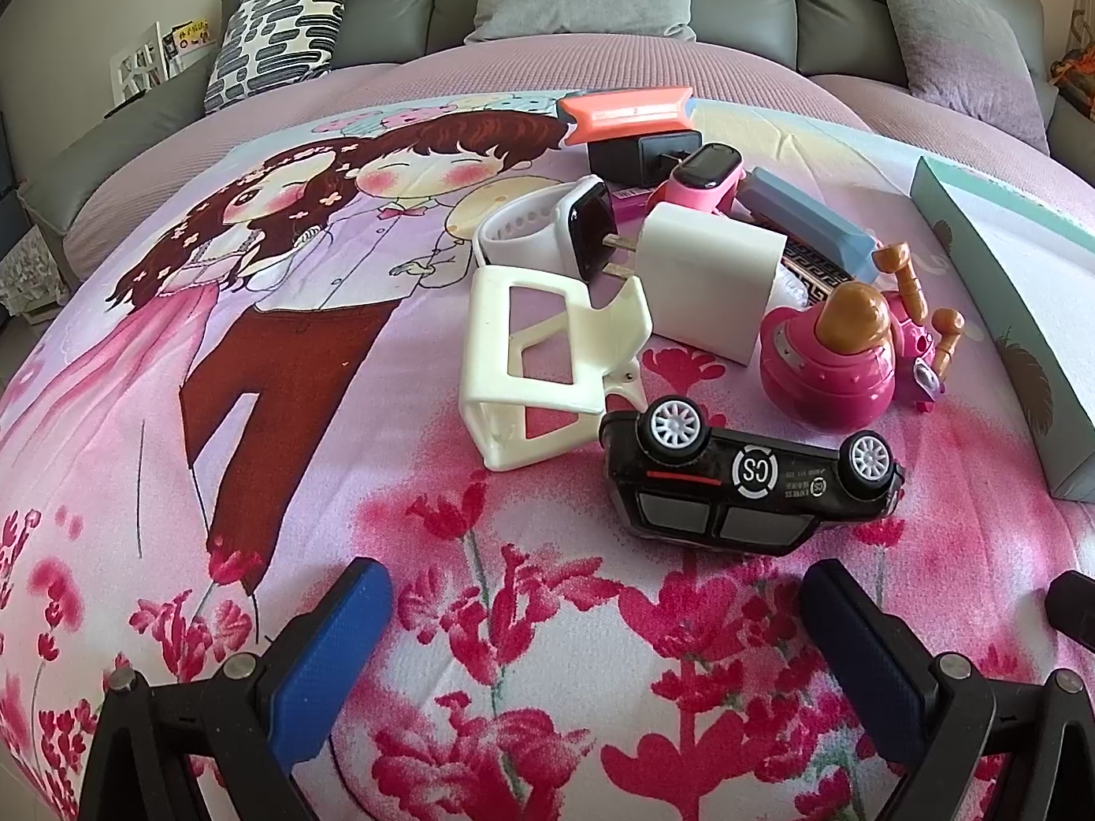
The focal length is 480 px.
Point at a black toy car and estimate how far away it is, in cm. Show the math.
Position in the image: (689, 482)
Opposite edges: (736, 551), (754, 435)
Apparent size = sqrt((754 - 736)^2 + (551 - 435)^2) = 117 px
Physical size ≈ 2.4 cm
Depth = focal length * physical size / apparent size = 480 * 2.4 / 117 = 9.8 cm
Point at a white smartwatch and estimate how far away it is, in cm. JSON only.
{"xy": [554, 230], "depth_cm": 15.5}
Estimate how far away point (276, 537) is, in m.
0.11
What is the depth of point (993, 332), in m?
0.16
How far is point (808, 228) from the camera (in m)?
0.17
